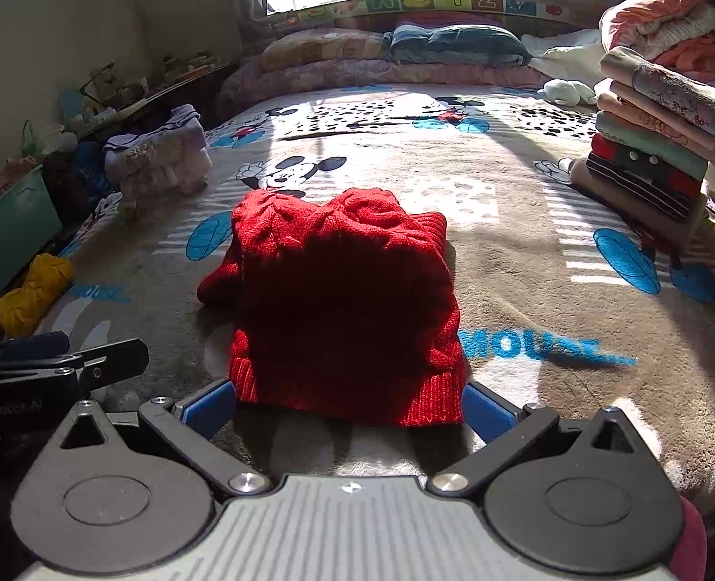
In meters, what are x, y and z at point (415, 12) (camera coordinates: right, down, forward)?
(0.291, -1.359, 1.265)

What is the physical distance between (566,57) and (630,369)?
127.9 centimetres

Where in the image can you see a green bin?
(15, 220)

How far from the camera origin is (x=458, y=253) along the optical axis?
39.0 cm

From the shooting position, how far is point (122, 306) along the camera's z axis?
0.410 meters

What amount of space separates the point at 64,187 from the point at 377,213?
4.481 feet

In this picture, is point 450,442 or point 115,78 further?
point 115,78

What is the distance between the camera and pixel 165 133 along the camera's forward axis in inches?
21.99

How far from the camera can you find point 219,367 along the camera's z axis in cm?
31.9

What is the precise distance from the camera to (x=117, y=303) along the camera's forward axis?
0.417 metres

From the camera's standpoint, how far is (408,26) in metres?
1.146

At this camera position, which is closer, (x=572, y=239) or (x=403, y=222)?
(x=403, y=222)

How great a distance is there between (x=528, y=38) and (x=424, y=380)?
5.550 feet

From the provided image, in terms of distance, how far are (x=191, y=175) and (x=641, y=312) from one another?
78.4 centimetres

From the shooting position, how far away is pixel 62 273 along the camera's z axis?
45.9cm

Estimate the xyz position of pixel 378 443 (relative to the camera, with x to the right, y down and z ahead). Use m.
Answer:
(0.017, 0.119, 0.251)

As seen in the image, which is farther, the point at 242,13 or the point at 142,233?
the point at 242,13

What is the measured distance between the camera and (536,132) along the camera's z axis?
66.1 centimetres
